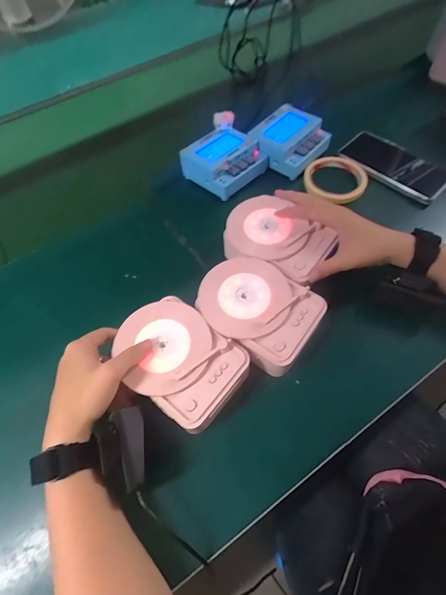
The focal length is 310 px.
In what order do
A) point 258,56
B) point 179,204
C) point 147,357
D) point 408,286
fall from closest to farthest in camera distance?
point 147,357 < point 408,286 < point 258,56 < point 179,204

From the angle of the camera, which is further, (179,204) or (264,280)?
(179,204)

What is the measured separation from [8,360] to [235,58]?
827 millimetres

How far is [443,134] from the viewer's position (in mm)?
575

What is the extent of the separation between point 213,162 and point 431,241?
30.6 centimetres

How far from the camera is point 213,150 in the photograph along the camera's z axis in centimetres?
47.6

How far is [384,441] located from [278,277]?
0.279 m

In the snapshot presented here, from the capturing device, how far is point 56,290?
32.95 inches

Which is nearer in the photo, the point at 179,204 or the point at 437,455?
the point at 437,455

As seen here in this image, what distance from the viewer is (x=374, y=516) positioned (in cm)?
38.7

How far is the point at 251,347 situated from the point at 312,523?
0.952 feet

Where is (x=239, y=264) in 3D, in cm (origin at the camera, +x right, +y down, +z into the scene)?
(1.9, -3.9, 36.9)

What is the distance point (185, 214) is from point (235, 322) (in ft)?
2.534

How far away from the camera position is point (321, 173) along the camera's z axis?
0.518 meters

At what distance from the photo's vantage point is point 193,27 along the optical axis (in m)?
0.737

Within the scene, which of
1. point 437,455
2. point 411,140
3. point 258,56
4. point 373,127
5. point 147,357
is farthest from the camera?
point 373,127

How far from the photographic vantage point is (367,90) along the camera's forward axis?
0.612 meters

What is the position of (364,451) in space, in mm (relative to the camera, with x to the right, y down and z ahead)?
(196, 214, 431)

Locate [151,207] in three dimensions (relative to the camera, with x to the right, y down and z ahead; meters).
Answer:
(-0.236, -0.300, 1.027)

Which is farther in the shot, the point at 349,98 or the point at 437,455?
the point at 349,98

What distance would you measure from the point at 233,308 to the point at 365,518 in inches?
12.82

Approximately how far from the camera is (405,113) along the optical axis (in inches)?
27.29

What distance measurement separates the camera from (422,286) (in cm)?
35.2
